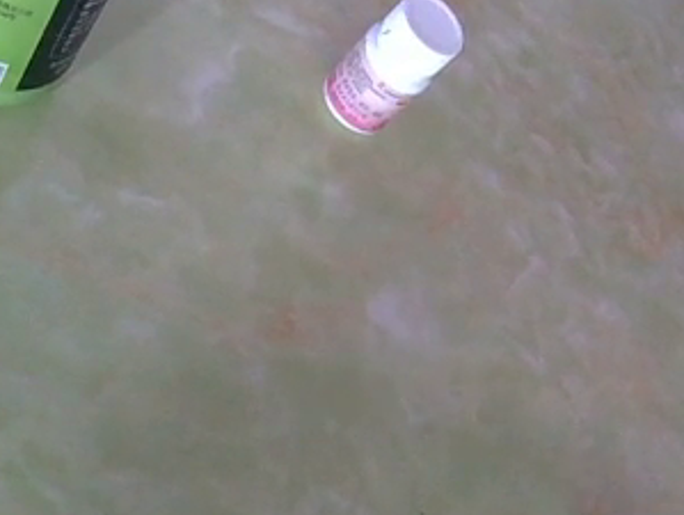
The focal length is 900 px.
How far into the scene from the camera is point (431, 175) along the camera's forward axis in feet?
1.18

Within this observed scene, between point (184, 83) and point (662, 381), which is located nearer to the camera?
point (184, 83)

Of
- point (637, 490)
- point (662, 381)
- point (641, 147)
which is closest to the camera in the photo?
point (637, 490)

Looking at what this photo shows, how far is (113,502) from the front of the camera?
240 mm

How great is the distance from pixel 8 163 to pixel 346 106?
0.12m

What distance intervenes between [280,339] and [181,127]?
3.02 inches

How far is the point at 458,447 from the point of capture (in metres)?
0.31

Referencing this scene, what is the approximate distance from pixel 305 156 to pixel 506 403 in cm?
11.7

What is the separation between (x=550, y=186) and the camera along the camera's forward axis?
39.7 cm

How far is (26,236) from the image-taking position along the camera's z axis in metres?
0.26

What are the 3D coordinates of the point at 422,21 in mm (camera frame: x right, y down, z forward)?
(28, -79, 312)

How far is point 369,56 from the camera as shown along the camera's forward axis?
322 millimetres

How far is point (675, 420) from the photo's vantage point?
382 mm

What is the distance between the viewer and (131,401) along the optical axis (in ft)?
0.83

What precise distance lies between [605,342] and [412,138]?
4.67 inches

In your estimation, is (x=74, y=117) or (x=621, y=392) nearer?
(x=74, y=117)

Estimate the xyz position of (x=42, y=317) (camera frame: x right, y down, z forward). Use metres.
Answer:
(-0.082, 0.017, 0.251)

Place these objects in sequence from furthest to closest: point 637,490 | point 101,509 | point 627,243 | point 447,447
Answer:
point 627,243
point 637,490
point 447,447
point 101,509

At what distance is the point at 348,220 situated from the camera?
0.33 m

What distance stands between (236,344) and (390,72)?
11.0 centimetres

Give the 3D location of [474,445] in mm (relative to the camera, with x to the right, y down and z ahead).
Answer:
(47, 67, 314)

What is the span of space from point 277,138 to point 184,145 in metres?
0.04

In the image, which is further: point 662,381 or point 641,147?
point 641,147
